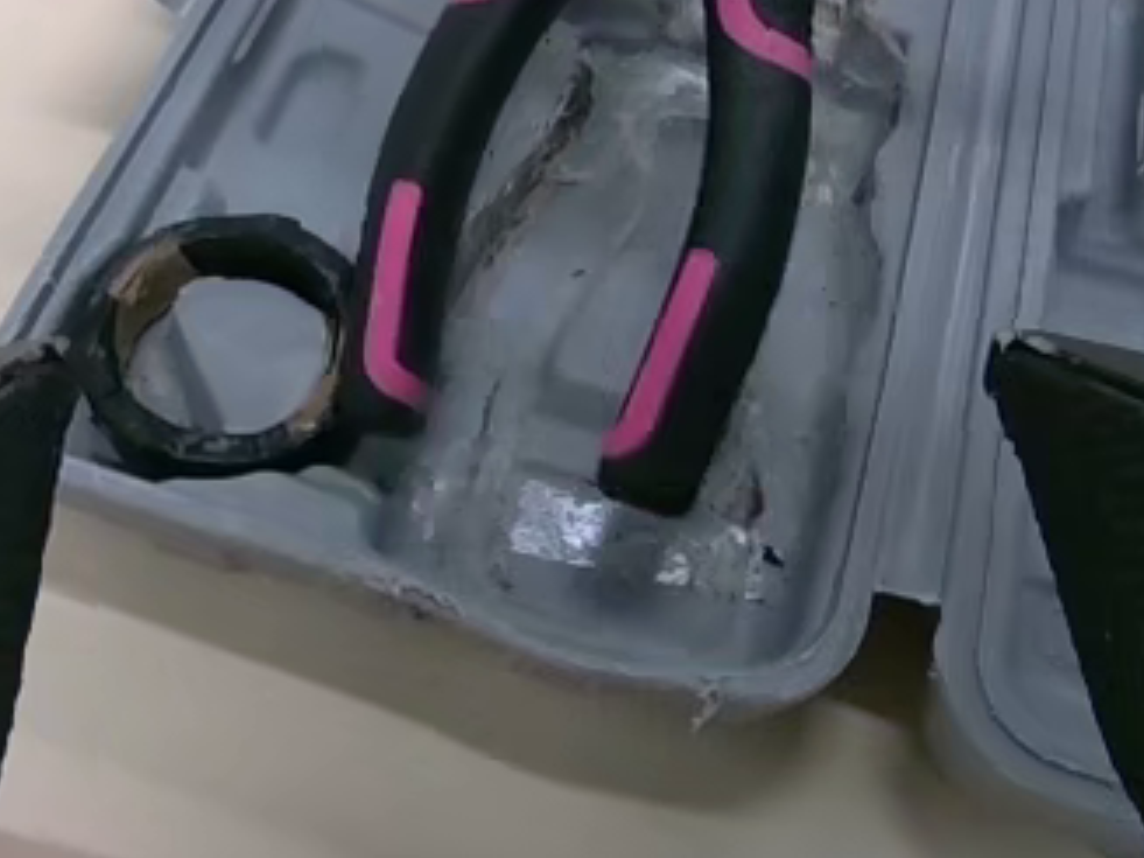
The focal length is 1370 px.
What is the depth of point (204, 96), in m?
0.225
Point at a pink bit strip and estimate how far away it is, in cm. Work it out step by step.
Position in the image: (694, 281)
Edges: (622, 456), (709, 253)
Span in the image = √((709 − 622)² + (456 − 253)²) = 221 px
Actual span ≈ 2.7 cm
Depth = focal length × actual span ÷ span in the image = 1370 × 2.7 ÷ 221 = 16.7 cm
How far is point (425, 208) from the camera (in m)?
0.179
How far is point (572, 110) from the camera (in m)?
0.228
